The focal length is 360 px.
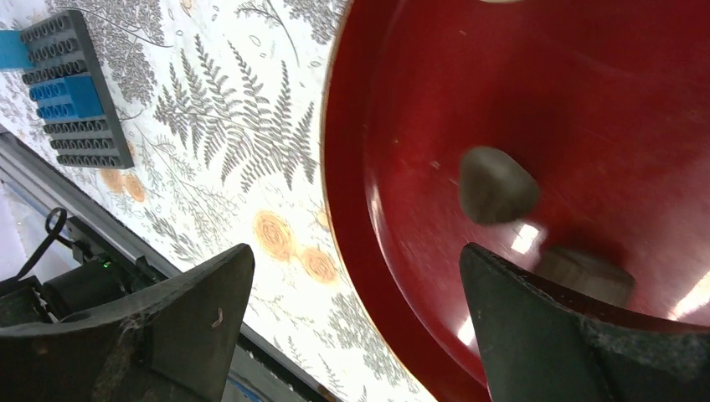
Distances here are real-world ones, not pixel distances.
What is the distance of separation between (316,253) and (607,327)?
0.644 feet

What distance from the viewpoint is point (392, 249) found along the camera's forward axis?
8.07 inches

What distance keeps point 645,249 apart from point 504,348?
3.28 inches

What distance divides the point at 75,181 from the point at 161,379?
436mm

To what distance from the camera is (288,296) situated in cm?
27.9

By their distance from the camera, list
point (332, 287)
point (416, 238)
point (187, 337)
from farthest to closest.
point (332, 287) > point (416, 238) > point (187, 337)

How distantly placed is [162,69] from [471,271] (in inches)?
9.90

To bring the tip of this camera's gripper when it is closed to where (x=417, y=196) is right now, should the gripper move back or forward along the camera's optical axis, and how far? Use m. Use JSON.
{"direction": "forward", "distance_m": 0.035}

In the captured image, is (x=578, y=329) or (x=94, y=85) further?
(x=94, y=85)

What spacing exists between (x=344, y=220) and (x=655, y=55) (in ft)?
0.465

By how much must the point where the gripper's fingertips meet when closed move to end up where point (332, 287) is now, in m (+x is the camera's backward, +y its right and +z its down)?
(-0.099, -0.017, 0.038)

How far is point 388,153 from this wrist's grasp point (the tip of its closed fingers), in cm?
5.8

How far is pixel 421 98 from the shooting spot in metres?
0.165

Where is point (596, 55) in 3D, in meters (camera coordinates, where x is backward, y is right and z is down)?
(-0.127, 0.084, -0.053)

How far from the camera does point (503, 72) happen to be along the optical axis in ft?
0.472

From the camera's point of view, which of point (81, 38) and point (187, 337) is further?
point (81, 38)

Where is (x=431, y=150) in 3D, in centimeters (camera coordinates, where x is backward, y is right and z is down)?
(-17.2, 3.5, -2.6)

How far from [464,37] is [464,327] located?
0.482 ft

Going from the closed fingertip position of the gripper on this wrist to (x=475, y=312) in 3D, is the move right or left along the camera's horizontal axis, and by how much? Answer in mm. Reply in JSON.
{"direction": "right", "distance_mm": 43}

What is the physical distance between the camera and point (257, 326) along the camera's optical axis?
31.8 cm

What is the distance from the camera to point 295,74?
200mm

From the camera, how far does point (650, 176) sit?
132mm

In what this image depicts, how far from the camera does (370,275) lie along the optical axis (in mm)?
205

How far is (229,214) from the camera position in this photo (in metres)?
0.278

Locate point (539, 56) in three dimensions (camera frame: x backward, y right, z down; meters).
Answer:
(-0.136, 0.068, -0.056)

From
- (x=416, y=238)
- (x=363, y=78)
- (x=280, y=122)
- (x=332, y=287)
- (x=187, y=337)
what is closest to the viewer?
(x=187, y=337)
